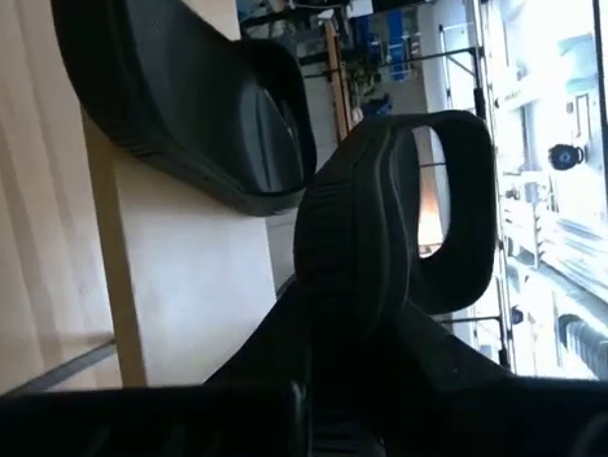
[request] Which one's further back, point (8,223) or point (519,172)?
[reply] point (519,172)
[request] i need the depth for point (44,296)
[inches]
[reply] 12.2
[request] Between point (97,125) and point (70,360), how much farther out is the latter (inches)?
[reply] 6.9
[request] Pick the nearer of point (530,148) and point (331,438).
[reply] point (331,438)
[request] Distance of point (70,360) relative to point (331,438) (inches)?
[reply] 12.4
